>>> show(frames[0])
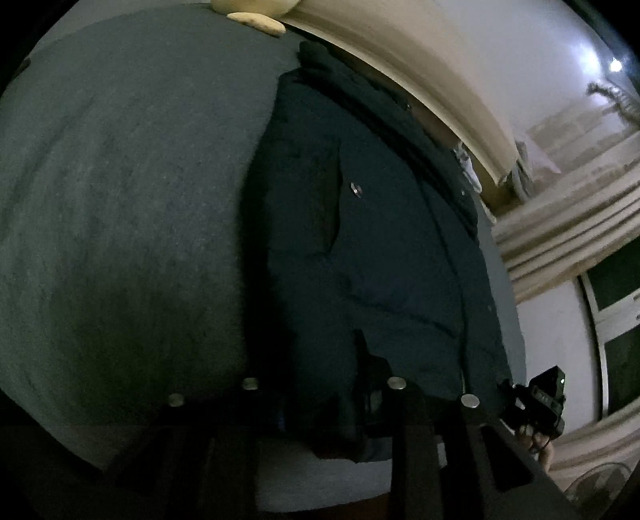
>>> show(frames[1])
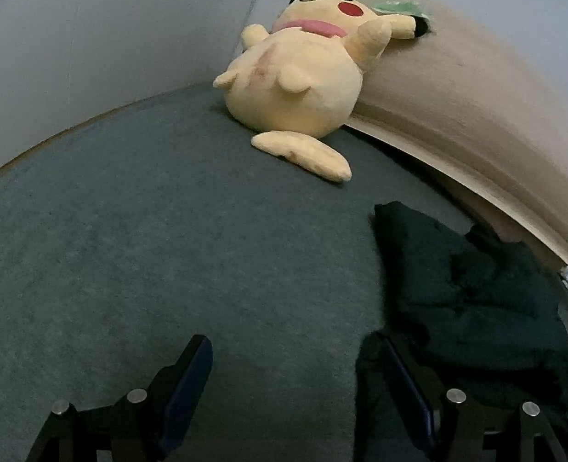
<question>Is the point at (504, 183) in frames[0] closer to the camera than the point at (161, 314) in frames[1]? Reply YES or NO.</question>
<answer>NO</answer>
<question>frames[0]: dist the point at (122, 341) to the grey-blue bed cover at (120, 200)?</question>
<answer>6.9 cm</answer>
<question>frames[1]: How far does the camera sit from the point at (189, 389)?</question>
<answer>8.2 cm</answer>
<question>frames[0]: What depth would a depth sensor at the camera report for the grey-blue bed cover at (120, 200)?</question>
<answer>9.0 cm</answer>
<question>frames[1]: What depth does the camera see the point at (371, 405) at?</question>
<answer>16.7 cm</answer>
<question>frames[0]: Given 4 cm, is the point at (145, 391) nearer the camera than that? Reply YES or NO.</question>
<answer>NO</answer>
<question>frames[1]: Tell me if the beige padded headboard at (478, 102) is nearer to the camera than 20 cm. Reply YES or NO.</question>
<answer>NO</answer>
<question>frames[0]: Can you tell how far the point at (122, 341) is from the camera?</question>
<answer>7.4 cm</answer>
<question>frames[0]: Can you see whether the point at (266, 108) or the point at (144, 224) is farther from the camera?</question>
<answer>The point at (266, 108)</answer>
